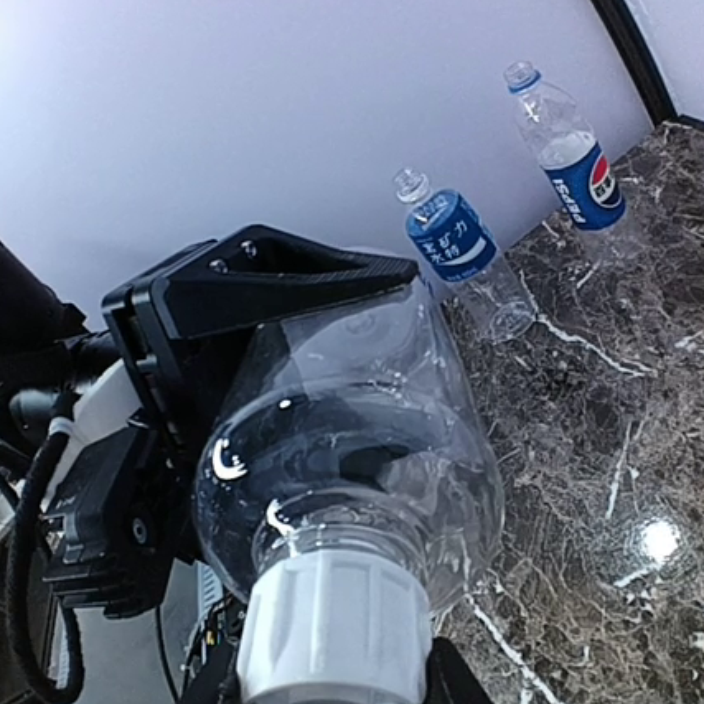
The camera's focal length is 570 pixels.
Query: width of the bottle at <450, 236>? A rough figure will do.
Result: around 65 mm
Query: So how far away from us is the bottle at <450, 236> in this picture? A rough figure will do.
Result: around 490 mm
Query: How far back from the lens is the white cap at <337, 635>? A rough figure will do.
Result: around 76 mm
